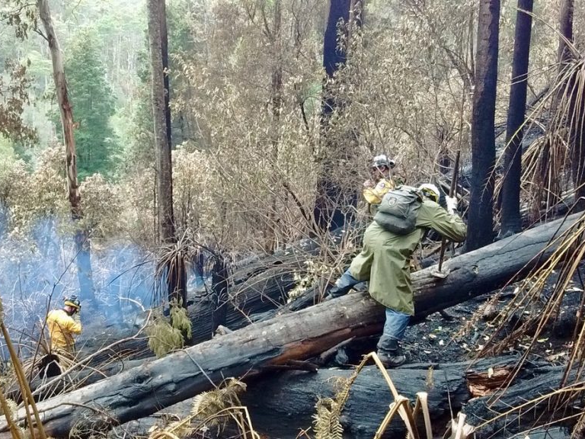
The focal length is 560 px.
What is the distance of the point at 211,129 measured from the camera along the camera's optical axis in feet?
36.4

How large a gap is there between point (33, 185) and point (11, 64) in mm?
3477

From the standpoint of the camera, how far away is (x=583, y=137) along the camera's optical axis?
498 cm

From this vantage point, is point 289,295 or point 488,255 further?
point 289,295

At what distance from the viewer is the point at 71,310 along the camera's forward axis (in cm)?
727

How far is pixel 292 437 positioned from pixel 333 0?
28.8ft

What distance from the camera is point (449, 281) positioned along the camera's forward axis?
16.2 ft

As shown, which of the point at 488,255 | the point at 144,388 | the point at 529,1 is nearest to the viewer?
the point at 144,388

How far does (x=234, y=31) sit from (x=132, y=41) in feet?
59.3

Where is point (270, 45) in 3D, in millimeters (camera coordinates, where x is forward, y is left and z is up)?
(12591, 510, 3918)

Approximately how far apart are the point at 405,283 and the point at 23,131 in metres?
10.4

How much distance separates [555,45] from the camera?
41.5 ft

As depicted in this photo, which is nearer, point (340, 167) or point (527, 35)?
point (527, 35)

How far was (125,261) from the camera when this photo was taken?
47.0 feet

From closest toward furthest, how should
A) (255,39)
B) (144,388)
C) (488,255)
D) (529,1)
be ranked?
(144,388)
(488,255)
(529,1)
(255,39)

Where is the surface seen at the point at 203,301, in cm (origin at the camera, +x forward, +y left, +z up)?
(839, 134, -123)

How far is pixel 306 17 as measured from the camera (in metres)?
13.4

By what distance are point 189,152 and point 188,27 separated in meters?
4.89

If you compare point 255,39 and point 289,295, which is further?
point 255,39

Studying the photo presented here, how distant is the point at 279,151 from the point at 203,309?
3337mm

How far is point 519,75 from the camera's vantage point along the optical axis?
6.18 meters

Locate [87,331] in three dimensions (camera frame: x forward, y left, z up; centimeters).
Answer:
(1124, 418, -228)

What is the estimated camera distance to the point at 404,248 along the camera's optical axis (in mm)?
4651
